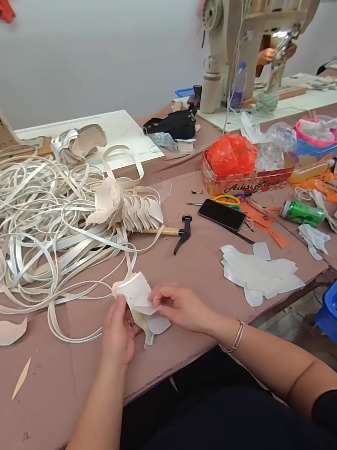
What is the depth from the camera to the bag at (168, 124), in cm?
88.3
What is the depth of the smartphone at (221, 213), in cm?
66.8
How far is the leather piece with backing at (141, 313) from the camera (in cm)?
38.4
